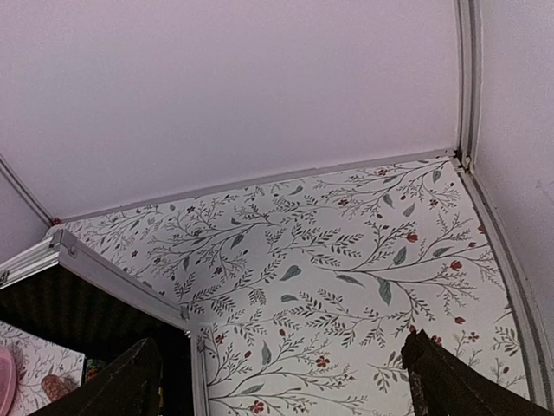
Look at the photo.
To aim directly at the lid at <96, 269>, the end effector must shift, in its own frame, down.
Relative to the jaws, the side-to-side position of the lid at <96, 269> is 0.15 m to the left.
